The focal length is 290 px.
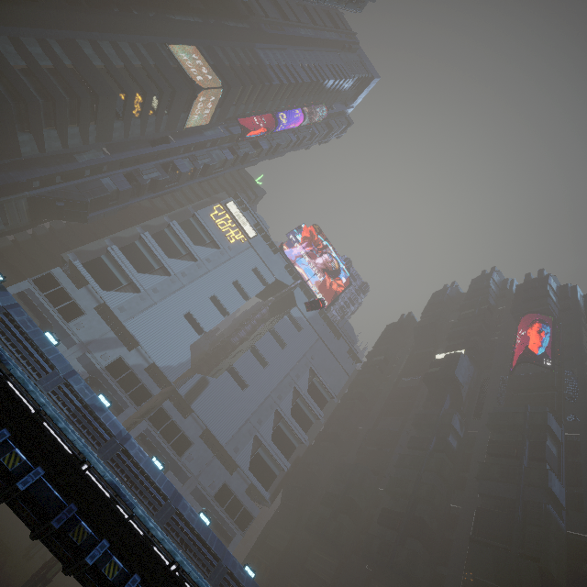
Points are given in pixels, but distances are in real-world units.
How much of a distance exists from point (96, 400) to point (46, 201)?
3673 cm

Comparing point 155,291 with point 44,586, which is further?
point 155,291

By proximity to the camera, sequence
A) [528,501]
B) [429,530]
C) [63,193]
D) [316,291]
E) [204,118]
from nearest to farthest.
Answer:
[528,501], [429,530], [63,193], [204,118], [316,291]

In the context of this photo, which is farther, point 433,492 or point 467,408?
point 467,408

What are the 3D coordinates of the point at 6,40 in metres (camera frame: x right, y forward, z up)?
(-33.11, 33.91, 29.19)

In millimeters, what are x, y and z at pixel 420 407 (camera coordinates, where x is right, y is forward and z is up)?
(24819, 57344, -22310)

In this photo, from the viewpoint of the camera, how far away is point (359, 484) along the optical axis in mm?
45906

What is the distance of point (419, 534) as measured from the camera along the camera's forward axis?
3456 cm

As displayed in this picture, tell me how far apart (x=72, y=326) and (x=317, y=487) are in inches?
1965

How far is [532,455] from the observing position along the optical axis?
33.9m

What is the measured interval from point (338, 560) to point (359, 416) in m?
28.4

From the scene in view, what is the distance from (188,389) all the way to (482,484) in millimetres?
42338

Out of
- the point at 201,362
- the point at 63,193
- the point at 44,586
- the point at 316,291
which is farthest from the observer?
the point at 201,362

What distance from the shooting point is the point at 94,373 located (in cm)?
4191

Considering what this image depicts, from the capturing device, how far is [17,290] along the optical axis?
40125 mm

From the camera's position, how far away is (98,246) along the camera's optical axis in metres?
50.6

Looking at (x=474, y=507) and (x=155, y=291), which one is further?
(x=155, y=291)

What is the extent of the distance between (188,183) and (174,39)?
22797 millimetres

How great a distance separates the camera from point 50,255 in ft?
187

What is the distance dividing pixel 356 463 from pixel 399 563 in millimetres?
17088

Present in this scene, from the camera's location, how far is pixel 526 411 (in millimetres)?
38406

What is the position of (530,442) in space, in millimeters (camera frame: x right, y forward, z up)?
(28475, 35250, -17900)

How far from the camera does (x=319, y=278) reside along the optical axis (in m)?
73.9
